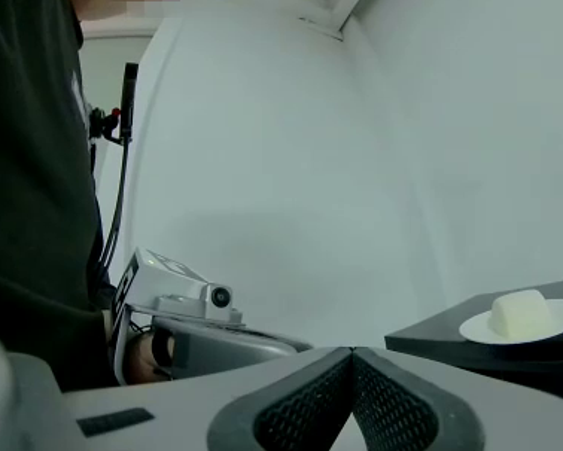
**Which lies at a shorter distance from the camera: the point at (277,305) or the point at (265,88)?**
the point at (277,305)

**What is the depth value of the point at (455,155) in millimeters?**
618 mm

**Check if the point at (247,280) is closer to camera than the point at (331,85).**
yes

**Which would the camera see as farther away: the point at (390,57) or the point at (492,244)?**
the point at (390,57)

